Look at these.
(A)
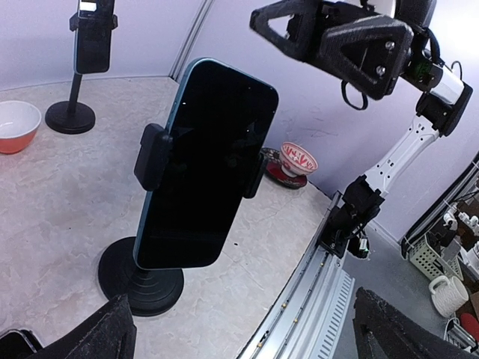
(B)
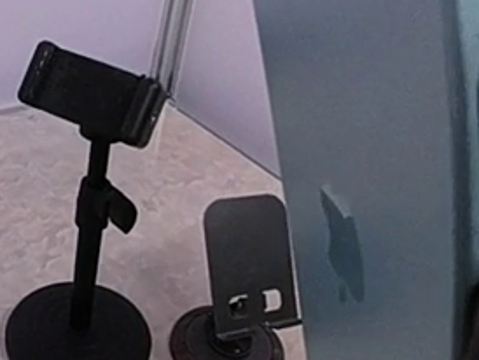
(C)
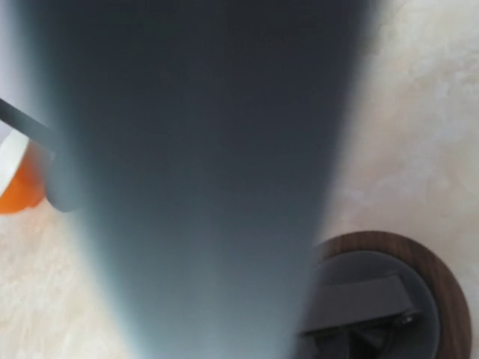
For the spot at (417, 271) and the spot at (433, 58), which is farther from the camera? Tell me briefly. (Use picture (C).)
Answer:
That's the spot at (433, 58).
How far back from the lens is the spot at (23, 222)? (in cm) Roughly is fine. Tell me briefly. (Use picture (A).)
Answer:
Estimated at 27 centimetres.
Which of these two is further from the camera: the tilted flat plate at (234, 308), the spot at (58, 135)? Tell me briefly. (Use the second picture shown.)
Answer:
It would be the spot at (58, 135).
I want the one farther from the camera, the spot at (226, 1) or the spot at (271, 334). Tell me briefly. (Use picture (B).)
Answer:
The spot at (226, 1) lies farther out.
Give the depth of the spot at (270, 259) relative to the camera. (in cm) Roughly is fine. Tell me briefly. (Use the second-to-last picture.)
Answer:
Roughly 45 centimetres from the viewpoint.
